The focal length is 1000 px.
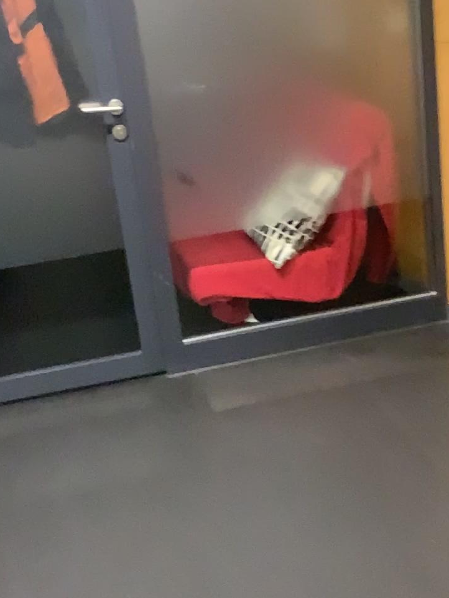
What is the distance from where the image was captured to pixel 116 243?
368 cm

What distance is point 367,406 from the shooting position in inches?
129

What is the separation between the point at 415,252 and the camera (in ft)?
13.3

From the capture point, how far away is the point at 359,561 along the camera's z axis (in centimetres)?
245

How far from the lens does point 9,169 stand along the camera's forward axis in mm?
3486

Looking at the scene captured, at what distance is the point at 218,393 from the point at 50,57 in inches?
51.0

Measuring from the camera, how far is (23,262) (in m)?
3.59

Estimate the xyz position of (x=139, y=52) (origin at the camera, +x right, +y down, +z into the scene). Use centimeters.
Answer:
(-29, -85, 343)

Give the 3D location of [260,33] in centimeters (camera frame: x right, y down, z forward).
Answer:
(13, -93, 351)

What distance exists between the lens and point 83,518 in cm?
282

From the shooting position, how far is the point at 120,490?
2.96m

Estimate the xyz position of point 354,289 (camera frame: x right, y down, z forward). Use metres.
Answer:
(0.53, -0.04, 4.04)

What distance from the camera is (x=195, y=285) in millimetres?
3795
